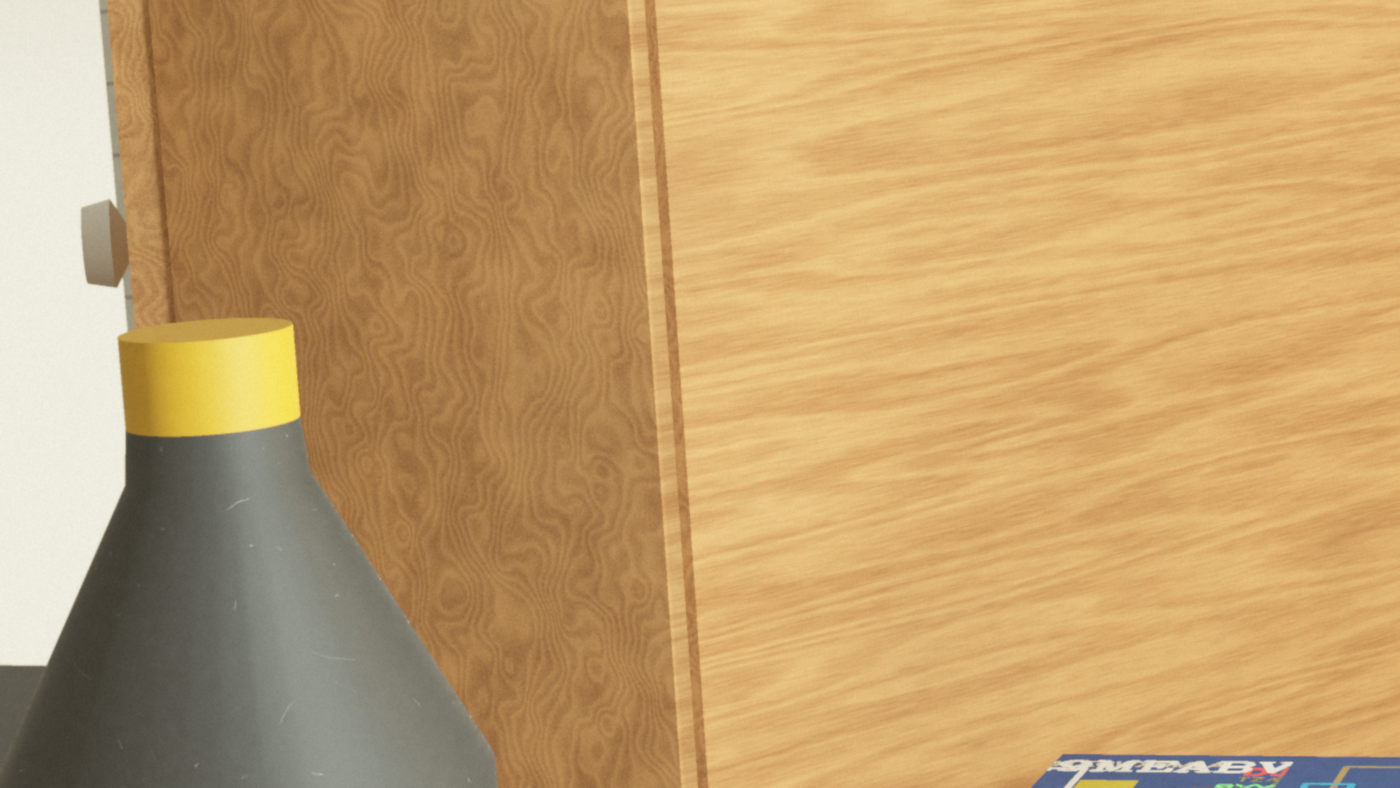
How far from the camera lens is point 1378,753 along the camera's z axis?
1.091 meters

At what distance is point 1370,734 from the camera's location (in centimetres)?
108.8

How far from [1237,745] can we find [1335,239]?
132mm

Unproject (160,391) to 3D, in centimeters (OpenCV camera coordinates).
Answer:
(-9.1, 0.0, 70.2)

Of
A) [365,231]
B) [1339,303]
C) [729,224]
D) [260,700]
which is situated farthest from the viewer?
[1339,303]

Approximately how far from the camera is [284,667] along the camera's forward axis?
694 millimetres

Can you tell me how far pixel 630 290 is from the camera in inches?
36.00

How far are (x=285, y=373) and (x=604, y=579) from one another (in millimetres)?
236

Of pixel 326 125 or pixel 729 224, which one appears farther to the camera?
pixel 326 125

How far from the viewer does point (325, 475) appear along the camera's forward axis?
3.301 ft

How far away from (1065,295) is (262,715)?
0.355 metres

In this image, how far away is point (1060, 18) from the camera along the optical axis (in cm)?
99.0

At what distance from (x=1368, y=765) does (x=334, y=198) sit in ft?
0.903

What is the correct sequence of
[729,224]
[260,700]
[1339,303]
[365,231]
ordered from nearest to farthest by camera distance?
1. [260,700]
2. [729,224]
3. [365,231]
4. [1339,303]

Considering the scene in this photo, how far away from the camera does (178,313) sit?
3.415 feet

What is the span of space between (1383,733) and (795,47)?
279 millimetres

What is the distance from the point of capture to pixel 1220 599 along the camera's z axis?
3.423 ft

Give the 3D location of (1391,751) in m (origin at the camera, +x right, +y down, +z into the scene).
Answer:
(0.181, 0.094, 1.094)

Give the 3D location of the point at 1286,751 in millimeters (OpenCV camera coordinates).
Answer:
(150, 91, 1065)

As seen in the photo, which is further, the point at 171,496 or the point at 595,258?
the point at 595,258

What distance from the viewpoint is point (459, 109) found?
948 mm

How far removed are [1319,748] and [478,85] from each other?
11.61 inches

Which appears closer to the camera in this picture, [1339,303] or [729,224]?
[729,224]
